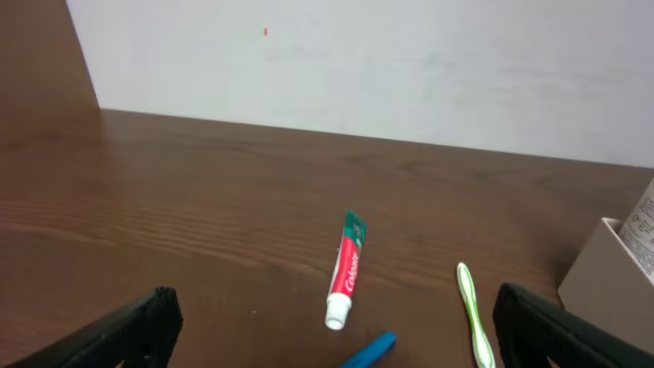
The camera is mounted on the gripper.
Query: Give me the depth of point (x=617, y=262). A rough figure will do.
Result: The camera is 245 mm from point (x=617, y=262).
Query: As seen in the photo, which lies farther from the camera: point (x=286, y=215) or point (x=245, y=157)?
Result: Point (x=245, y=157) is further.
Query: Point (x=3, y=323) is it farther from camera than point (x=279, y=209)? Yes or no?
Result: no
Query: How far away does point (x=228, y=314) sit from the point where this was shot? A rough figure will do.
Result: 284 mm.
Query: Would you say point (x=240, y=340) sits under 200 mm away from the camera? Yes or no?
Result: no
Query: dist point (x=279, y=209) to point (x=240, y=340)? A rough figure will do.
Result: That's roughly 180 mm.
